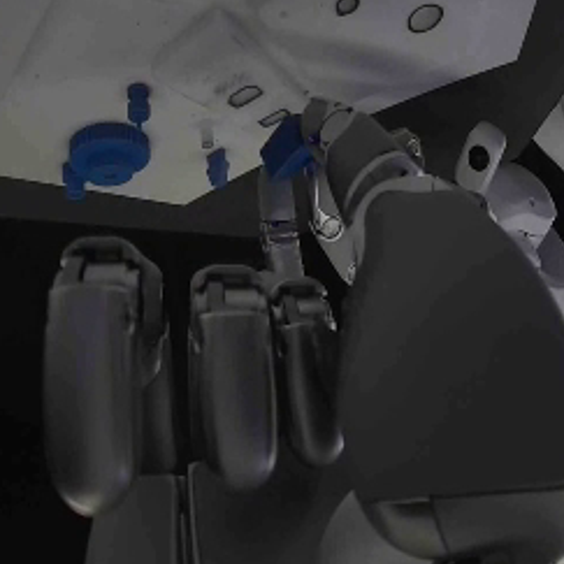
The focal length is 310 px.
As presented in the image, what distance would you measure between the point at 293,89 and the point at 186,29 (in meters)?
0.08

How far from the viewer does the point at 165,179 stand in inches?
12.04

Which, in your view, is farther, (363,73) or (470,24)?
(363,73)

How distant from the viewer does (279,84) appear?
0.19 metres

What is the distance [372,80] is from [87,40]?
183mm

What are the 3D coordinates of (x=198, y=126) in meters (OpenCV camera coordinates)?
(-0.068, -0.094, 0.227)

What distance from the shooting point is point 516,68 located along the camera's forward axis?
0.20 meters

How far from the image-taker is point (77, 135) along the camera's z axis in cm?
18.9

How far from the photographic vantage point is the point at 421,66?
0.19 meters

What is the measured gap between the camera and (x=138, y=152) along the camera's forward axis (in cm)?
21.5

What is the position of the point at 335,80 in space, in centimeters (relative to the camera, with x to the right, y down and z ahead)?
(3.3, -11.0, 19.1)

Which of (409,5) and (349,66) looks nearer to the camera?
(409,5)

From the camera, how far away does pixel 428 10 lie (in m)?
0.13

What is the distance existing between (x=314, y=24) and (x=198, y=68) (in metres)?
0.07

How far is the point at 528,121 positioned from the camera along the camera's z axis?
318 mm

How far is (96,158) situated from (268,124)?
13.1 centimetres

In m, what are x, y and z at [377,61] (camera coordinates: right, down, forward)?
(0.059, -0.116, 0.176)

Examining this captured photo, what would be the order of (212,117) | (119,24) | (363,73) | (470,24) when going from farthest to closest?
(212,117) → (363,73) → (470,24) → (119,24)

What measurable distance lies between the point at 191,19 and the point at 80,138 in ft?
0.38

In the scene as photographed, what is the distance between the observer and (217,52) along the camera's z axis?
14.7cm

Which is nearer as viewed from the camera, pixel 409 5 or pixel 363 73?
pixel 409 5

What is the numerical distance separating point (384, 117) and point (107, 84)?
0.763 feet

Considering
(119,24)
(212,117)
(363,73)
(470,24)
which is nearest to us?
(119,24)
